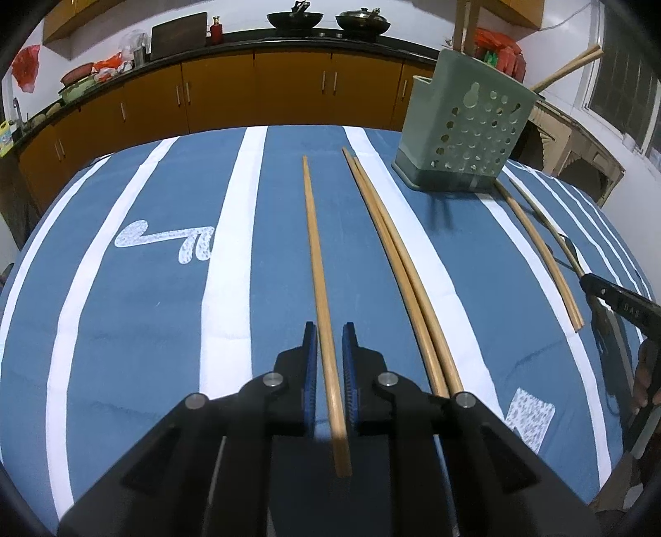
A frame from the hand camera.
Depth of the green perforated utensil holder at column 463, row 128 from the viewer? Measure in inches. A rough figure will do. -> Depth: 7 in.
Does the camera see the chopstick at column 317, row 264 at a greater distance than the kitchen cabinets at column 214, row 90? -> No
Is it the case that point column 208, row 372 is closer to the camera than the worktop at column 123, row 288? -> Yes
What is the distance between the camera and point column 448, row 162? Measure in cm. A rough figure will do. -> 22 cm from the camera.
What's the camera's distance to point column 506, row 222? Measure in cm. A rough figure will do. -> About 23 cm from the camera.
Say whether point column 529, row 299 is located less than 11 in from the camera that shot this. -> Yes
